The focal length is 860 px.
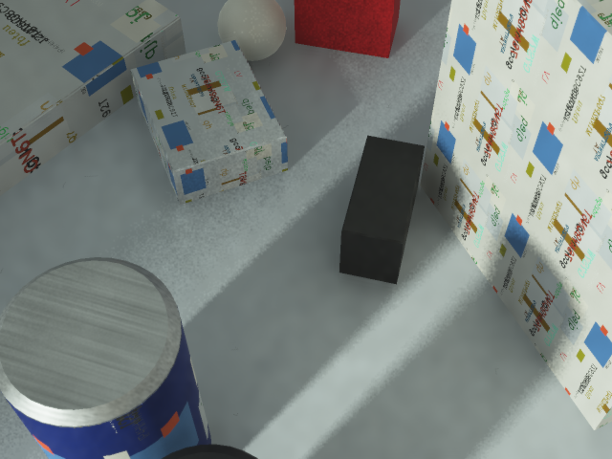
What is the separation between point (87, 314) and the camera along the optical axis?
304mm

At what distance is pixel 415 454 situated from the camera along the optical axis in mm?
400

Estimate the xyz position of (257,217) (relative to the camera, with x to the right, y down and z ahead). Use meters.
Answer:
(-0.027, -0.007, 0.477)

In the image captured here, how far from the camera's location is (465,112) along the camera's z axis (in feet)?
1.330

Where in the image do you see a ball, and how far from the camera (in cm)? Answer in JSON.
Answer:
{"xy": [252, 27], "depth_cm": 51.2}

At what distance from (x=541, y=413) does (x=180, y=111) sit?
0.814 ft

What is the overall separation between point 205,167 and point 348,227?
9.1cm

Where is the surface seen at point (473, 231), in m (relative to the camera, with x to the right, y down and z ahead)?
(0.087, 0.001, 0.446)

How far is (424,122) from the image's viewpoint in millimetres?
515

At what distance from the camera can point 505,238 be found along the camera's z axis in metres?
0.416

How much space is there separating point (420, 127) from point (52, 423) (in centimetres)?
30.1

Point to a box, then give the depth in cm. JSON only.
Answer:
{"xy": [209, 120], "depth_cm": 47.6}

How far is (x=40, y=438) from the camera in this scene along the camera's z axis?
30.7 cm

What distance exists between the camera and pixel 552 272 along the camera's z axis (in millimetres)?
386

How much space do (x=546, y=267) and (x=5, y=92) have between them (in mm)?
307

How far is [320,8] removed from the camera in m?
0.524

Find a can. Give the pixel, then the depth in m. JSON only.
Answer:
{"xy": [98, 363], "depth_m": 0.293}
